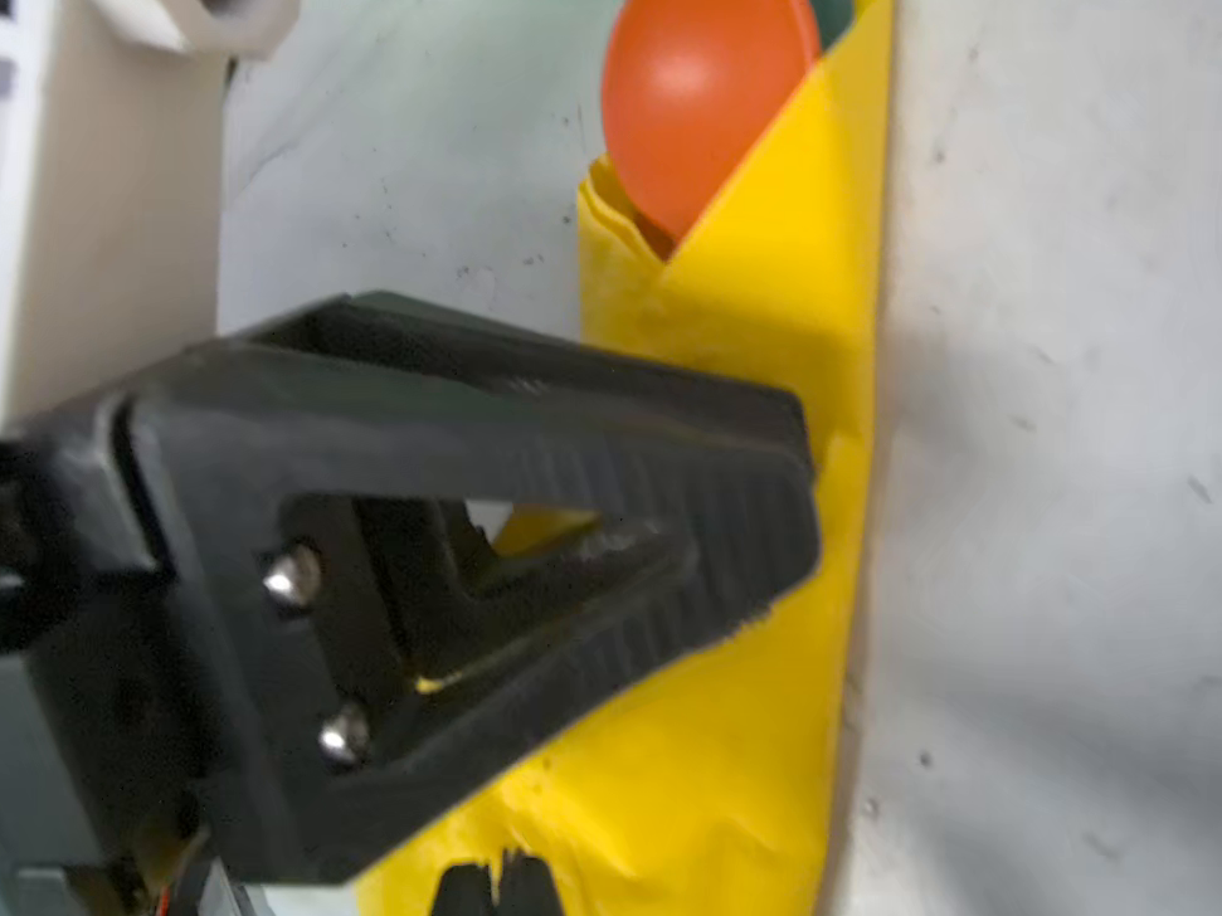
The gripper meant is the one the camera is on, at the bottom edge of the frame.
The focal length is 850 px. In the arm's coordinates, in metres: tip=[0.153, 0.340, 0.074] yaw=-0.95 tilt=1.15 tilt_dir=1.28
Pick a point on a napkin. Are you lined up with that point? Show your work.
Napkin: at (733, 799)
Going straight down, the gripper lands at: (730, 866)
Offset right in the picture ≈ 0.002 m
Offset up in the picture ≈ 0.007 m
Picture right, in the arm's axes = (cos(yaw), sin(yaw)) = (cos(-0.95), sin(-0.95)) = (0.582, -0.813)
Picture up, in the arm's axes = (-sin(yaw), cos(yaw)) = (0.813, 0.582)
Move = offset right * picture right + offset up * picture up = 0.002 * (0.582, -0.813) + 0.007 * (0.813, 0.582) = (0.007, 0.002) m
Goal = tip + move = (0.153, 0.340) + (0.007, 0.002) = (0.160, 0.342) m
Distance to move = sqrt(0.007^2 + 0.002^2) = 0.007 m
Lined up (within 0.02 m)? 0.007 < 0.02, so yes
